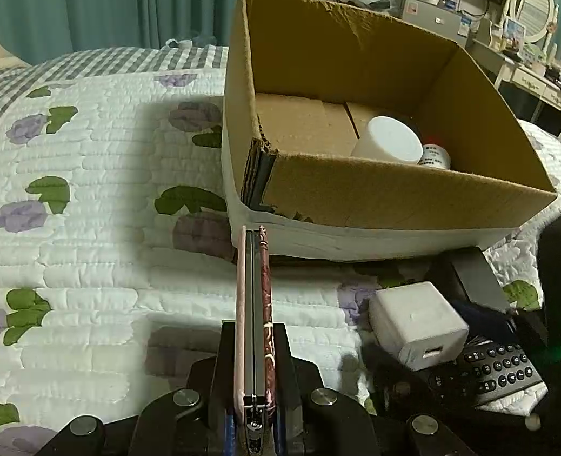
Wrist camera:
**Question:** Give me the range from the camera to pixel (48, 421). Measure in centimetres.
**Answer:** Approximately 9.2cm.

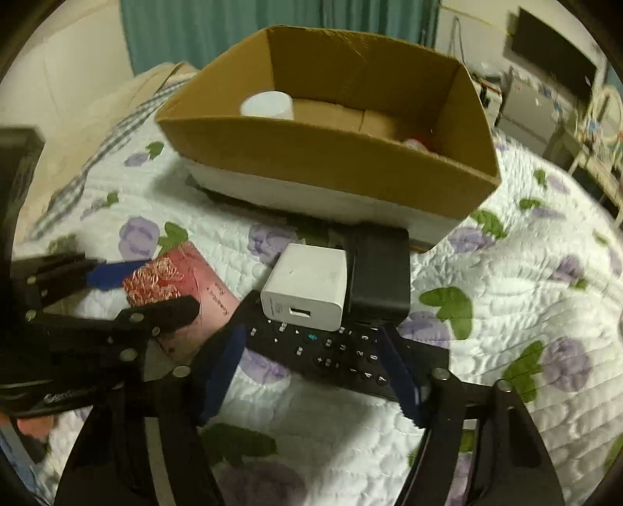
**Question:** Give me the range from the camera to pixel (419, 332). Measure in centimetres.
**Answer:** Approximately 14.6cm.

